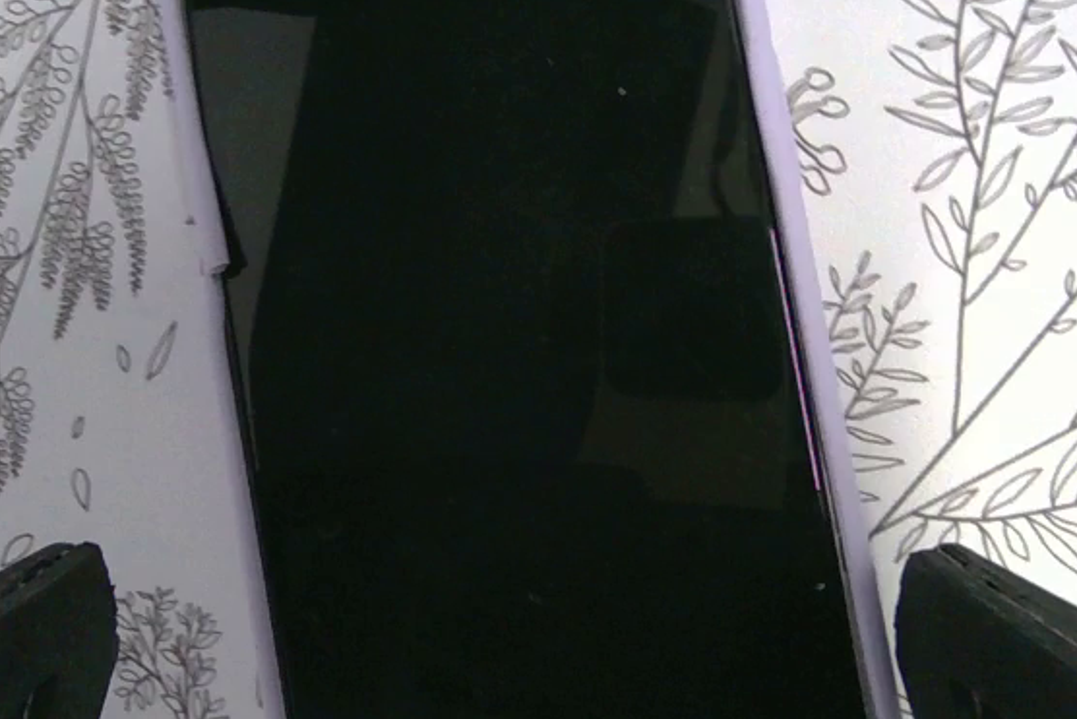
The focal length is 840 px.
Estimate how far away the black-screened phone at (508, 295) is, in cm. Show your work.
Real size ≈ 7.3 cm
Edge pixels: (240, 336), (772, 255)
Size in the image = √((772 − 240)² + (336 − 255)²) = 538 px
Depth = focal length × real size / size in the image = 840 × 7.3 / 538 = 11.4 cm
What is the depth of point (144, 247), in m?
0.12
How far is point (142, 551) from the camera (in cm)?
12.1
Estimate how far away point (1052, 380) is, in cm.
10.3
